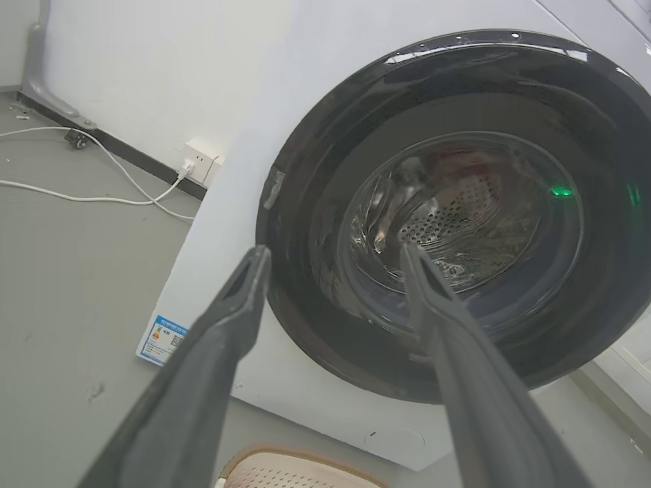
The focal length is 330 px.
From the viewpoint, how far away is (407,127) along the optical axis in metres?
0.345

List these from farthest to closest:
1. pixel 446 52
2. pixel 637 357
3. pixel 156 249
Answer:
pixel 637 357 > pixel 156 249 > pixel 446 52

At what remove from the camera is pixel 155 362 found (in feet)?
1.910

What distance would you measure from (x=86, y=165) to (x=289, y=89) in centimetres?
85.7

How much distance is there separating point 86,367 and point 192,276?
0.871 feet

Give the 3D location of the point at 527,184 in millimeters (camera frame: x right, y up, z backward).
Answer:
(245, 73, -390)

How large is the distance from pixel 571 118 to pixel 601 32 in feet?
0.365

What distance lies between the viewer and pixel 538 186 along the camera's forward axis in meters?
0.385

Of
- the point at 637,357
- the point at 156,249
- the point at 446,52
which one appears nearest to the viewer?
the point at 446,52

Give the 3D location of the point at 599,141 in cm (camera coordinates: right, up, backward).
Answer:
(28.6, 10.7, -32.4)

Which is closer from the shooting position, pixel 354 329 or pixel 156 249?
pixel 354 329

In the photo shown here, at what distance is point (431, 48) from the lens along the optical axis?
29.5 centimetres

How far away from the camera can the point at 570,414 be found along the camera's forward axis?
3.760 feet

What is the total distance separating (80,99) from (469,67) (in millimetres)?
1092

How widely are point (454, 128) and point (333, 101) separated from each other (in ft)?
0.431

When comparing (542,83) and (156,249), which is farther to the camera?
(156,249)

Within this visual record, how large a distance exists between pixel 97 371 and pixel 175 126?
27.25 inches

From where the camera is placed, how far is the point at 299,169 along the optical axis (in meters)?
0.361

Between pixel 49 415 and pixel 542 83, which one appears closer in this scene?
pixel 542 83

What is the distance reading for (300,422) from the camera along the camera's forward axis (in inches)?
24.89

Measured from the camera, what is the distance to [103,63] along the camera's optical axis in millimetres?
896

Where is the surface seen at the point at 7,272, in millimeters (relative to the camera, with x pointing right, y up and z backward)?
(-572, -51, -610)

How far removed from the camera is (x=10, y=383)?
1.597 feet
